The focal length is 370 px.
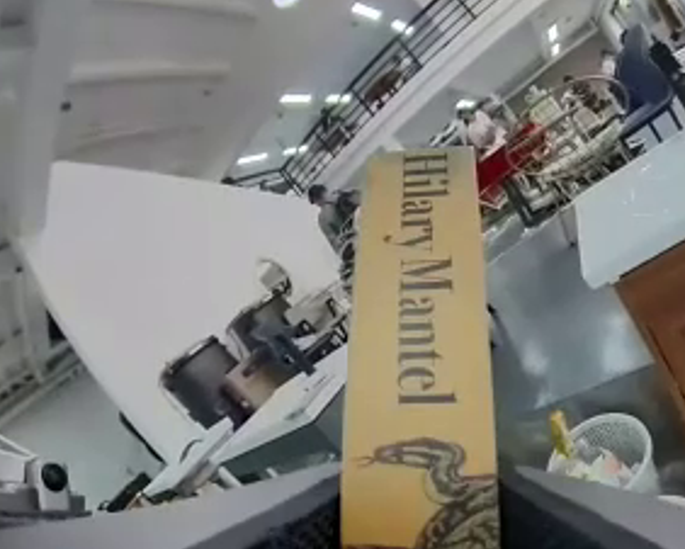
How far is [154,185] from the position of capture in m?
4.314

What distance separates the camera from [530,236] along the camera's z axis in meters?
2.863

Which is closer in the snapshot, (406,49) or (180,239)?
(180,239)

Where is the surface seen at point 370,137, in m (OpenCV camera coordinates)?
(0.479, -2.692, 7.017)

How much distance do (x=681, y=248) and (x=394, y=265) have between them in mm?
460

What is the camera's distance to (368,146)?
23.312 feet

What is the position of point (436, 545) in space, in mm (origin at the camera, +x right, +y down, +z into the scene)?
(19, 64, 73)

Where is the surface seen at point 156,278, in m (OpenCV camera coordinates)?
(-1.815, 0.029, 3.567)

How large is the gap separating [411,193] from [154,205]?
461.9cm

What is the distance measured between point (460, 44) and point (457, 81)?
0.668 meters

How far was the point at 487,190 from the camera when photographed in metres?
3.169

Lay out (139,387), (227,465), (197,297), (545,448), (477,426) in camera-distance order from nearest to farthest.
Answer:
(477,426) < (545,448) < (227,465) < (139,387) < (197,297)

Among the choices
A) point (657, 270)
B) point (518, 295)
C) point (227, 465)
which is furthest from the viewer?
point (518, 295)

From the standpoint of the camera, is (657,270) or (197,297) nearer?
(657,270)

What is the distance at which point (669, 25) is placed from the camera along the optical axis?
3350 millimetres

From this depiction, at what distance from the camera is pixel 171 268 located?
147.63 inches

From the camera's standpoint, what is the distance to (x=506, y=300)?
2.003 meters

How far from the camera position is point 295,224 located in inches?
210.01

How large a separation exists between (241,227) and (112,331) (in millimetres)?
2125

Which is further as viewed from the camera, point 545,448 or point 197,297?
point 197,297

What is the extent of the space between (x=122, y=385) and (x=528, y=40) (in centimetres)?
742.1

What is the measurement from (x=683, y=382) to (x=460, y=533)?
565 millimetres

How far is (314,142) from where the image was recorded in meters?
7.401
